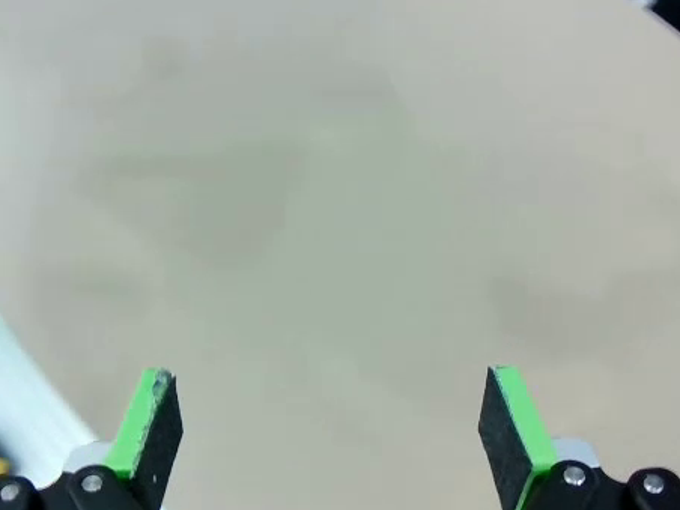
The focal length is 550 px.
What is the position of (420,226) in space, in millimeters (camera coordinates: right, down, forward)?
(60, -21, 398)

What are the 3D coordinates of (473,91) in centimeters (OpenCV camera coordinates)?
(10.5, -12.7, 40.4)

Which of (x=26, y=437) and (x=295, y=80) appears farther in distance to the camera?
(x=26, y=437)

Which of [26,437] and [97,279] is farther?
[26,437]

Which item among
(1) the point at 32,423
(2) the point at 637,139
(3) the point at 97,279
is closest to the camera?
(2) the point at 637,139

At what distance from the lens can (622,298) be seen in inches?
14.51

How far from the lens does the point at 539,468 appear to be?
10.5cm

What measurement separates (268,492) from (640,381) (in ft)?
0.97

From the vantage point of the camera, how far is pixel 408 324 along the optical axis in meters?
0.39

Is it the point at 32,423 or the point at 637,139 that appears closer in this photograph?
the point at 637,139

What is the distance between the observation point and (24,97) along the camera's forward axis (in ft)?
1.54

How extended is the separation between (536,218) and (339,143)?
0.527 feet

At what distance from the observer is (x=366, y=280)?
1.311 feet

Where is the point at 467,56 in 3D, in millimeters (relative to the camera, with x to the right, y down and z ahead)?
(103, -158, 408)

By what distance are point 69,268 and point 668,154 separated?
20.25 inches

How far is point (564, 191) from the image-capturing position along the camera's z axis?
15.15 inches

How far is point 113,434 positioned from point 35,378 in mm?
250

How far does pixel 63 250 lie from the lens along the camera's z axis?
442 millimetres

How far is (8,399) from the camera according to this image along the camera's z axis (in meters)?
0.59

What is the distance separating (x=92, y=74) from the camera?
0.46m

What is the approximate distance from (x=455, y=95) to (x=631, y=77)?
15.3cm

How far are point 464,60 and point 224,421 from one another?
1.120 ft

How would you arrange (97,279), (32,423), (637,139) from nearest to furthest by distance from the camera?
(637,139) → (97,279) → (32,423)
